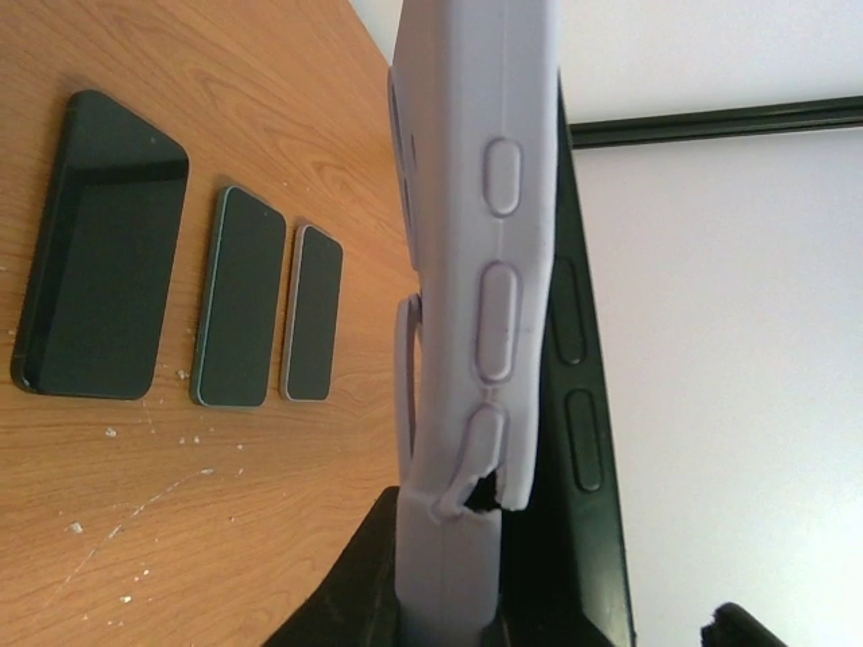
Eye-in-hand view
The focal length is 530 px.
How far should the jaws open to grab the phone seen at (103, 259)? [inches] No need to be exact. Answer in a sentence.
The phone seen at (103, 259) is approximately 3 in in width.

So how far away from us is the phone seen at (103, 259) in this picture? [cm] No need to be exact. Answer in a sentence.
Measured from the camera, the phone seen at (103, 259) is 26 cm away.

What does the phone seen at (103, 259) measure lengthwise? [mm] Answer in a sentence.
The span of the phone seen at (103, 259) along its longest direction is 146 mm.

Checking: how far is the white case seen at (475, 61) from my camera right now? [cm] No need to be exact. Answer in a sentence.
The estimated depth of the white case seen at (475, 61) from the camera is 5 cm.

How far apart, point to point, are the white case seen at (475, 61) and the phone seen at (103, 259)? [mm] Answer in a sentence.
The estimated distance from the phone seen at (103, 259) to the white case seen at (475, 61) is 267 mm.

